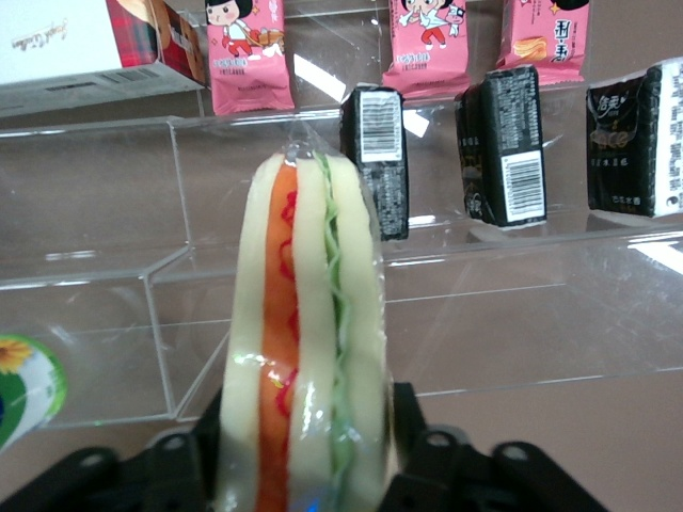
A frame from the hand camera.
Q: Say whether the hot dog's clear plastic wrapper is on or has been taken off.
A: Still on
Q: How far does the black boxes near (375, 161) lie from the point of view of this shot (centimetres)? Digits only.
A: 19.3
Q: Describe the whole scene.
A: Black gripper fingers hold a long hot-dog-style item in clear wrapping, with an orange sausage and a wavy green strip between pale bread. Behind it is a clear plastic rack with small black packets and pink snack packets with cartoon figures. A white box with a red plaid pattern is at the top left, and part of a round green and white item with a yellow flower shows at the left edge.
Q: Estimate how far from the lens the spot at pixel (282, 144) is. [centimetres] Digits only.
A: 32.6
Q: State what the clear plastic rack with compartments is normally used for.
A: It is used to hold and display small items in separate sections.
